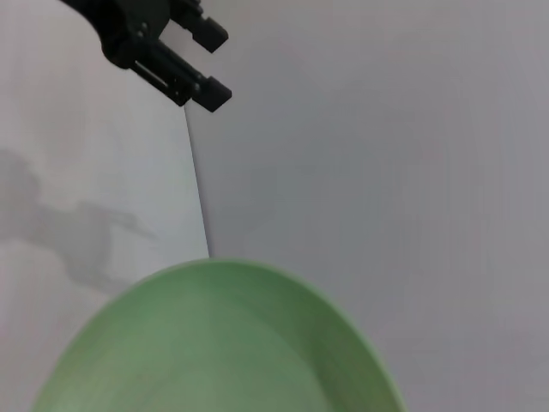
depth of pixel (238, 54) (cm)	70
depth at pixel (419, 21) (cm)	51
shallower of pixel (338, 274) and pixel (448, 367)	pixel (448, 367)
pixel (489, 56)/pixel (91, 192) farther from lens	pixel (91, 192)
